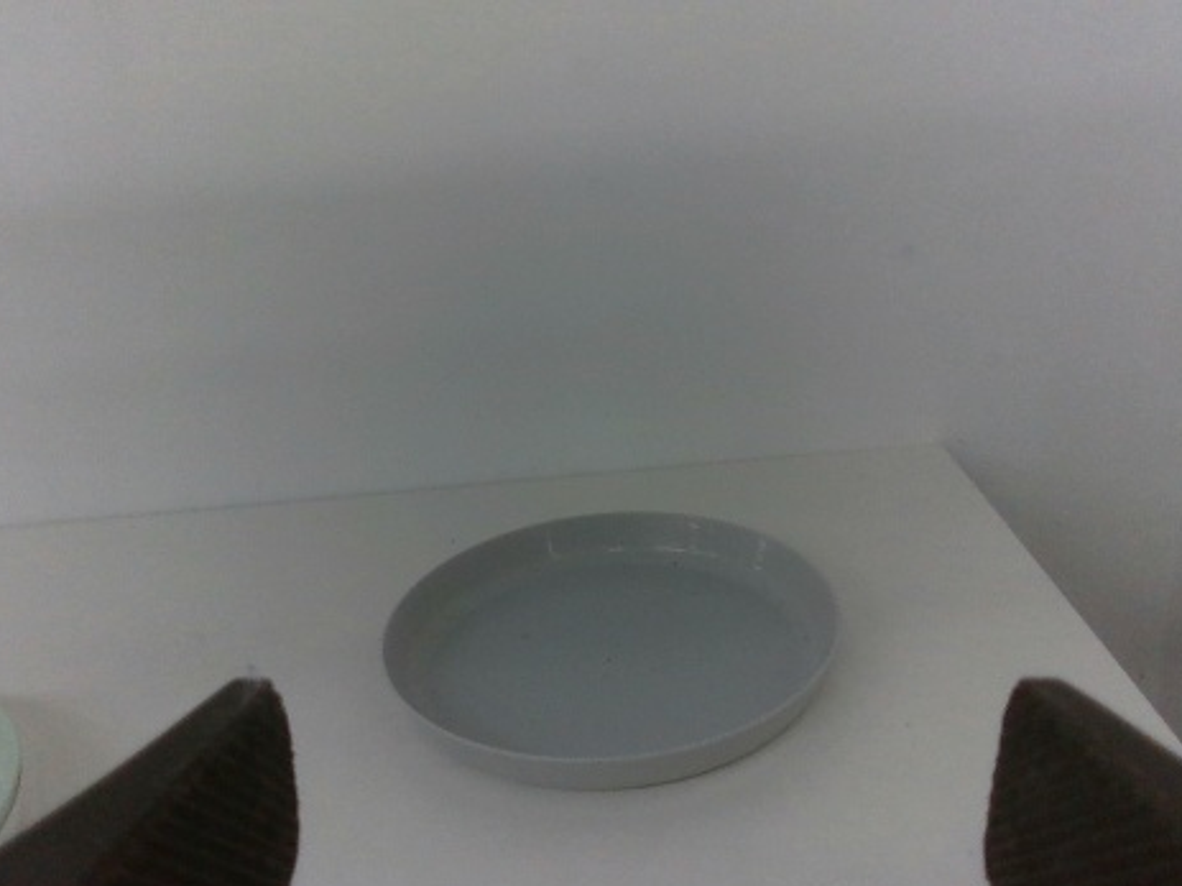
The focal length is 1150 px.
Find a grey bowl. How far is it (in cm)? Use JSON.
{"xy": [613, 647], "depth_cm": 48.7}
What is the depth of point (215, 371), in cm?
63.3
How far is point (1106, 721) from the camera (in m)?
0.10
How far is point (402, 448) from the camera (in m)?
0.66
